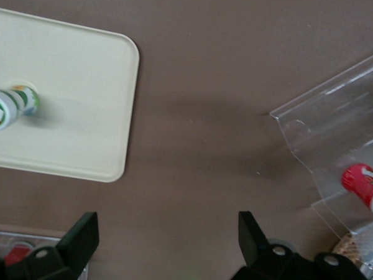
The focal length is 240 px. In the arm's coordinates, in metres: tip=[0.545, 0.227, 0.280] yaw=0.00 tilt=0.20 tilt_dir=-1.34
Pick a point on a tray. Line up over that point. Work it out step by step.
Tray: at (83, 100)
Where the gripper would land: (171, 109)
Error right in the picture ≈ -0.152 m
Error up in the picture ≈ 0.022 m
Picture right, in the arm's axes = (cos(yaw), sin(yaw)) = (cos(0.00), sin(0.00)) = (1.000, 0.000)
Picture up, in the arm's axes = (-sin(yaw), cos(yaw)) = (0.000, 1.000)
Move = error right × picture right + error up × picture up = -0.152 × (1.000, 0.000) + 0.022 × (0.000, 1.000) = (-0.152, 0.022) m
New position = tip + move = (0.545, 0.227) + (-0.152, 0.022) = (0.393, 0.249) m
Length of the move = √((-0.152)² + 0.022²) = 0.154 m
Lined up already (within 0.02 m)? 0.154 ≥ 0.02, so no
